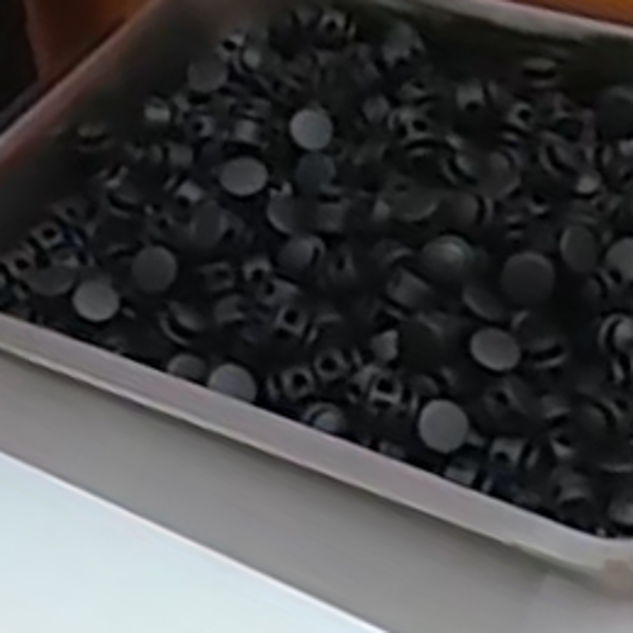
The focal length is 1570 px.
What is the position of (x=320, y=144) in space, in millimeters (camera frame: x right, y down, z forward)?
(1, -61, 567)

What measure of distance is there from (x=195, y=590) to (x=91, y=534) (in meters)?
0.040

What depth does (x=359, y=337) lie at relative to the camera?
0.512m

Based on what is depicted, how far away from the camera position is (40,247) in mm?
582

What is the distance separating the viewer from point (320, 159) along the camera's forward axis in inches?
22.28

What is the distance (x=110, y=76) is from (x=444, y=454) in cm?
24.4

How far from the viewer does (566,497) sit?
471mm

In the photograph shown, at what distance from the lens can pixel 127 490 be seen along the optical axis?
1.753 feet

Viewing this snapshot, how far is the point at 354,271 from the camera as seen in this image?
525 mm

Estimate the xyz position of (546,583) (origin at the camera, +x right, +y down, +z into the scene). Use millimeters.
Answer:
(69, 80, 471)

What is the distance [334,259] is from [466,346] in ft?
0.203

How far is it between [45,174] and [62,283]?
60mm

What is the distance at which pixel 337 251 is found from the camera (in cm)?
53.2

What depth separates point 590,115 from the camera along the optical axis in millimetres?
589

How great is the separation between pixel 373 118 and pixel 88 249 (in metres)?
0.119

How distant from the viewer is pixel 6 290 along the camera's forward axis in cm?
56.9

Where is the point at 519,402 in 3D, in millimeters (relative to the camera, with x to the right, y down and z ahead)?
(63, 27, 490)
